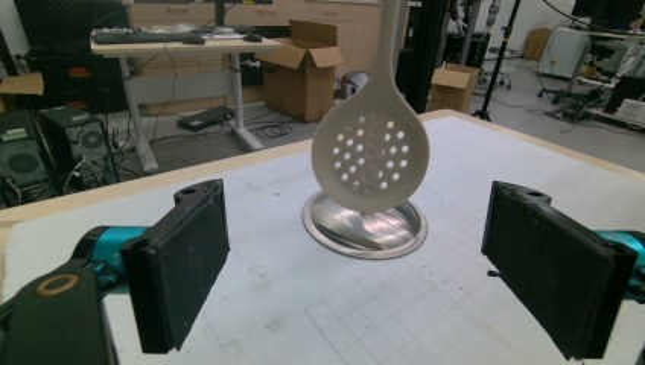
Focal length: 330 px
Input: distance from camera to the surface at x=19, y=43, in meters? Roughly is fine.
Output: 2.37 meters
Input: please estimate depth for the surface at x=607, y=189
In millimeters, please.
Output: 508 millimeters
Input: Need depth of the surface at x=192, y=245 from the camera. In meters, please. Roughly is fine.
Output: 0.08 meters
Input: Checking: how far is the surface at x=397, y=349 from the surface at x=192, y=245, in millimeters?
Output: 227 millimeters
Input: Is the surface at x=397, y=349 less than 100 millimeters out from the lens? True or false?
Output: false
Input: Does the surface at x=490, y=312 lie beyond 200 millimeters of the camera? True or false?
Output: true
